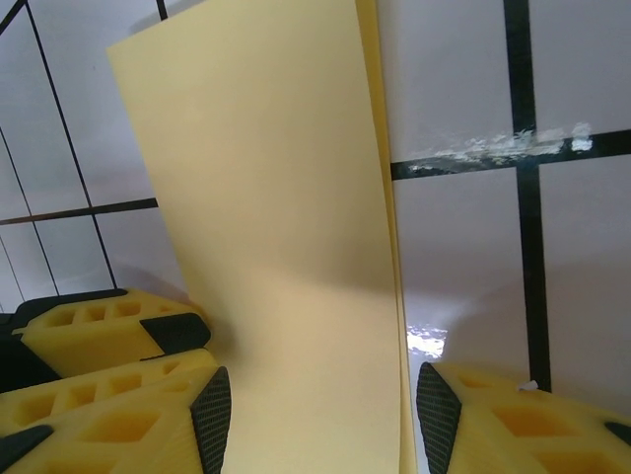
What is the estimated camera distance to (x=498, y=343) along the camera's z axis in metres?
0.09

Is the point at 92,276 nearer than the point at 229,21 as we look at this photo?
No

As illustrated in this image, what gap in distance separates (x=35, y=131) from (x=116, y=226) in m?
0.09

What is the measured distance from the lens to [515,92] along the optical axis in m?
0.07

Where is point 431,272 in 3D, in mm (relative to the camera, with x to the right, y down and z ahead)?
(27, 7, 92)

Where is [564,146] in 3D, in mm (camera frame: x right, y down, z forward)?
(44, -17, 69)

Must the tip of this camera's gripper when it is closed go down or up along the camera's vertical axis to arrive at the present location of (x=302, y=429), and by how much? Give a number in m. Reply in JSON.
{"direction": "down", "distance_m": 0.034}

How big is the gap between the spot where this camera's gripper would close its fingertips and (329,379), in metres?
0.03

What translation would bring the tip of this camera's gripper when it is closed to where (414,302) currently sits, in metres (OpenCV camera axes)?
(0.023, -0.019, 0.004)

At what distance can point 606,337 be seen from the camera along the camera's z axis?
7.3 centimetres

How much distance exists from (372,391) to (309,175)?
65 mm

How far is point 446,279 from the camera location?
90mm

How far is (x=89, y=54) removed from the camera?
157mm

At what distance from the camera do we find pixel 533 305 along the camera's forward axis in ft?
0.26

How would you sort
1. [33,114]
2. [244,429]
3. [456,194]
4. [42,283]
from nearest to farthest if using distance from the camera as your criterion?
1. [456,194]
2. [244,429]
3. [33,114]
4. [42,283]

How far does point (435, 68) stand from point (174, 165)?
0.10m

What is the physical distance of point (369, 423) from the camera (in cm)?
11.9

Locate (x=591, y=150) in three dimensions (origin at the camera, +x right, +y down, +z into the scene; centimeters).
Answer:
(4.8, -1.6, 6.7)

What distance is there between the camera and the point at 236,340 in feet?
0.49

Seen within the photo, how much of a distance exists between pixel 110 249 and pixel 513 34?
19.5cm

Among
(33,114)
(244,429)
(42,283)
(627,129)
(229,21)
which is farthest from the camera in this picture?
(42,283)

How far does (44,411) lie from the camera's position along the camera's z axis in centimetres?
11.4

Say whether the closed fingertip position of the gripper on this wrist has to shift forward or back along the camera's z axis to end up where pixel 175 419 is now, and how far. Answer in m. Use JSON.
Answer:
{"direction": "back", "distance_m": 0.028}

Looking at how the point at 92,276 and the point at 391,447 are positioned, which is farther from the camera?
the point at 92,276

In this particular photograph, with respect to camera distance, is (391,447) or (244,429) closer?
(391,447)

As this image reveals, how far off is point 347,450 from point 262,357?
4.3cm
